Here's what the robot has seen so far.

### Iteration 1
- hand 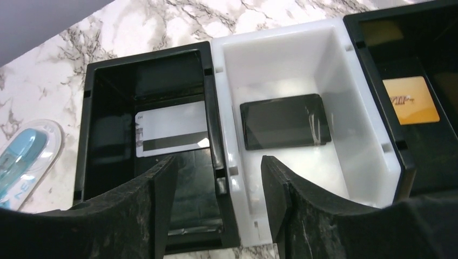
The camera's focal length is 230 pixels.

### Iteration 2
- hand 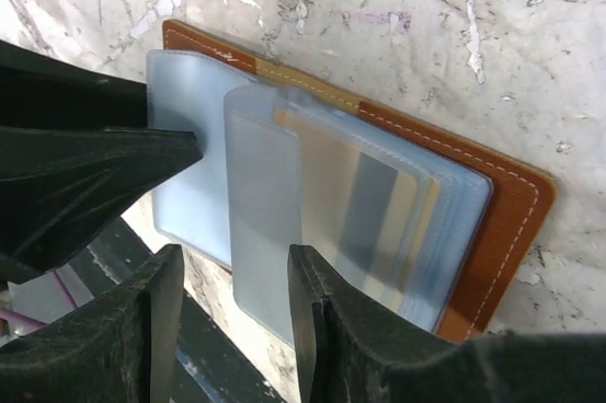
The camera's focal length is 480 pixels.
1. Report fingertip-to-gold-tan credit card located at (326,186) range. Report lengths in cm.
About 3.5 cm straight-line.
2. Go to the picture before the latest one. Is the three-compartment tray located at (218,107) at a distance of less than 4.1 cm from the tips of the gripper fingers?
no
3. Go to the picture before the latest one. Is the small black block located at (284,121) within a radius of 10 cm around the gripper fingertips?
no
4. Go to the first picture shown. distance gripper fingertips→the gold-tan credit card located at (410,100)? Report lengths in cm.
The gold-tan credit card located at (410,100) is 23.4 cm away.
